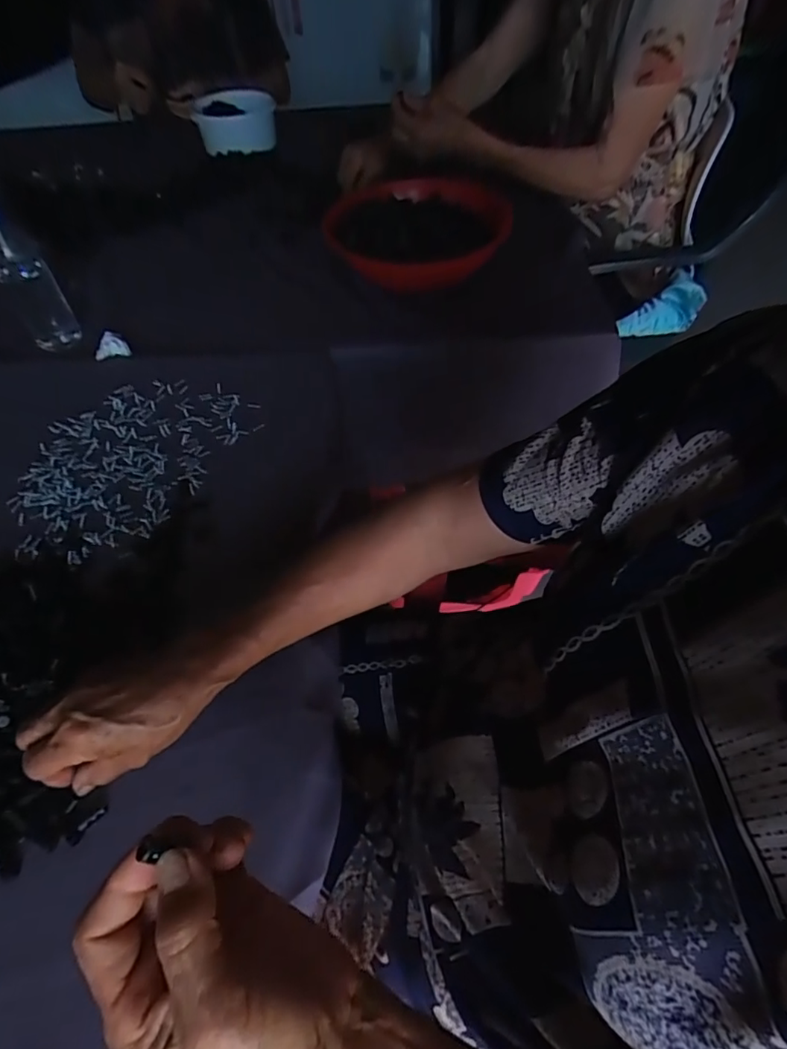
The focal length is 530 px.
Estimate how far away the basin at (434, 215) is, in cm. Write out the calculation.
Opposite edges: (322, 228), (512, 228)
True span ≈ 25.8 cm
Span in pixels = 512 − 322 = 190 px
Depth = focal length × true span ÷ span in pixels = 530 × 25.8 ÷ 190 = 72.0 cm
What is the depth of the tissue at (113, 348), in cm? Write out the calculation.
Opposite edges: (95, 354), (132, 354)
True span ≈ 4.6 cm
Span in pixels = 132 − 95 = 37 px
Depth = focal length × true span ÷ span in pixels = 530 × 4.6 ÷ 37 = 65.9 cm
